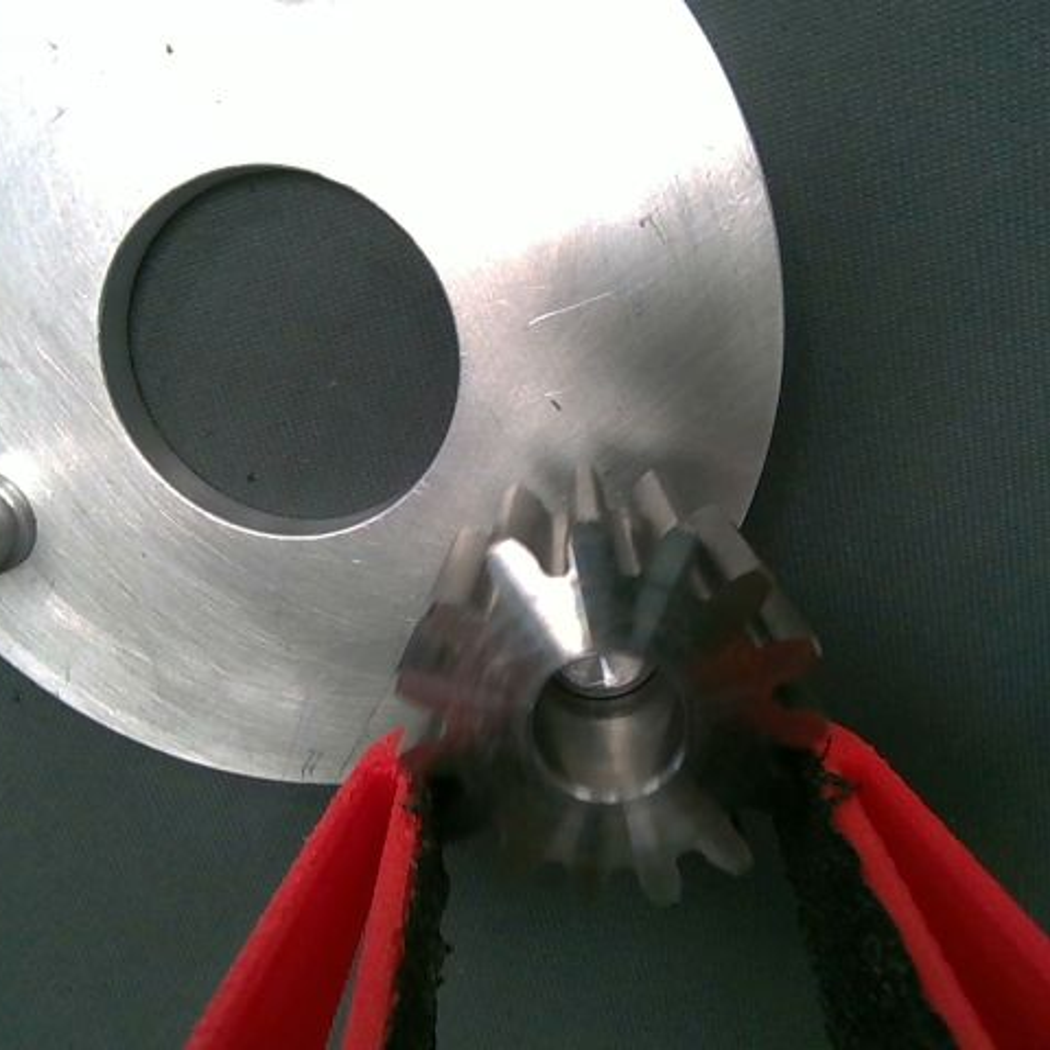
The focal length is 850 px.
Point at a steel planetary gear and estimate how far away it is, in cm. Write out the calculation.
Position in the image: (578, 731)
Endpoints: (518, 854), (710, 509)
Span in pixels = √((710 - 518)² + (854 - 509)²) = 395 px
Actual span ≈ 4.0 cm
Depth = focal length × actual span / span in pixels = 850 × 4.0 / 395 = 8.6 cm
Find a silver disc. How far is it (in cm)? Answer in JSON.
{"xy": [558, 152], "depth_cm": 10.3}
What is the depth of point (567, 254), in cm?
10.7
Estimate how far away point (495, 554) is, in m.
0.080
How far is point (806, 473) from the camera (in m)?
0.120
